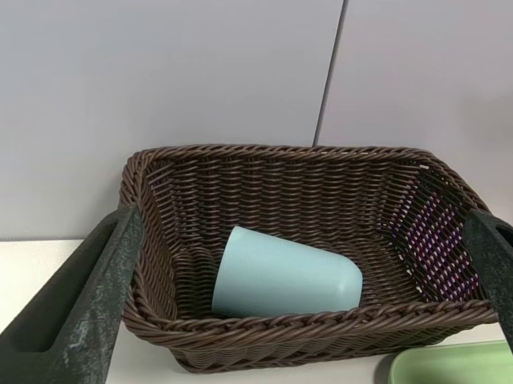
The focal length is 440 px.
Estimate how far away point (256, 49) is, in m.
0.337
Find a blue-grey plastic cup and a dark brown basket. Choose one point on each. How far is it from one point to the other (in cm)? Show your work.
Blue-grey plastic cup: pixel (282, 276), depth ≈ 31.2 cm
Dark brown basket: pixel (371, 202), depth ≈ 44.5 cm
Gap in the image plane ≈ 11.5 cm
Depth gap = 44.5 − 31.2 = 13.3 cm
Straight-line distance = √(gap in the image plane² + depth gap²) = √(11.5² + 13.3²) = 17.6 cm
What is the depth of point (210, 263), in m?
0.410
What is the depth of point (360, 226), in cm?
46.0
